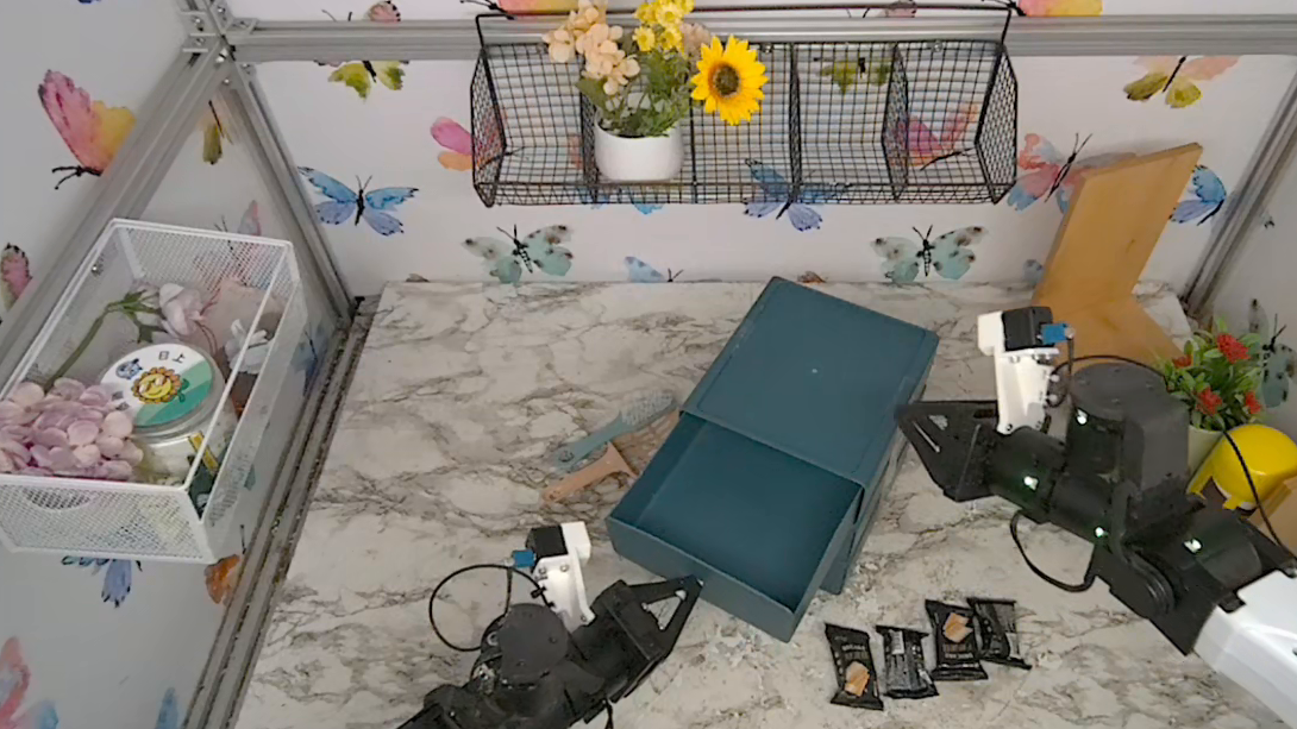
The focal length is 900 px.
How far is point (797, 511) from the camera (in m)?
0.802
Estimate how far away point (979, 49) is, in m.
0.940
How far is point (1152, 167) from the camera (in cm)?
95.0
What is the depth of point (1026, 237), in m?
1.162
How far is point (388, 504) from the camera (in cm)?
103.0
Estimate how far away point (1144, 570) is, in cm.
54.4
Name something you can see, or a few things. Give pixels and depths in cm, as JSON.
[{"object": "round green tin", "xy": [171, 388], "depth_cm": 66.5}, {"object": "white flower pot with sunflower", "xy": [656, 63], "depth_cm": 87.5}]
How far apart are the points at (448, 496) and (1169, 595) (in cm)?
77.0
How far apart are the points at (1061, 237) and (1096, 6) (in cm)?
24.3
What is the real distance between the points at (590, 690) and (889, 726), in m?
0.351
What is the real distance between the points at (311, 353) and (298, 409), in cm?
8.3
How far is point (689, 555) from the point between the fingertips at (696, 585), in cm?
4.1
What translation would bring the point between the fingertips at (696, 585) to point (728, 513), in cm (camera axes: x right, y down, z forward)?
2.8, -5.7, 4.1
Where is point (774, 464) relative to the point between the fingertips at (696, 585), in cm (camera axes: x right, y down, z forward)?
6.8, -10.1, 3.0
